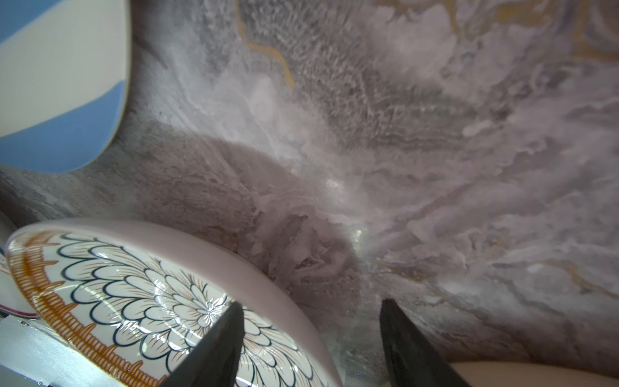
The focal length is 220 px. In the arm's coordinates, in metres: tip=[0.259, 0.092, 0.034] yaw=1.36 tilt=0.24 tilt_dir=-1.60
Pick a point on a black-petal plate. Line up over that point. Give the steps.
Black-petal plate: pixel (116, 284)
Going straight down, the gripper lands at: (308, 312)
Offset right in the picture: about -0.147 m
Offset up in the picture: about -0.045 m (measured in the arm's xy plane; from this camera angle, the point appears above the landing spot)
Picture right, in the arm's axes = (cos(yaw), sin(yaw)) = (cos(1.36), sin(1.36)) = (0.209, 0.978)
Picture up, in the arm's axes = (-sin(yaw), cos(yaw)) = (-0.978, 0.209)
Move = offset right * picture right + offset up * picture up = -0.147 * (0.209, 0.978) + (-0.045) * (-0.978, 0.209) = (0.013, -0.153) m
New position = tip + move = (0.259, 0.092) + (0.013, -0.153) = (0.272, -0.061) m
Length of the move = sqrt(0.013^2 + (-0.153)^2) = 0.154 m
Lined up before the move (within 0.02 m)? 0.154 >= 0.02, so no
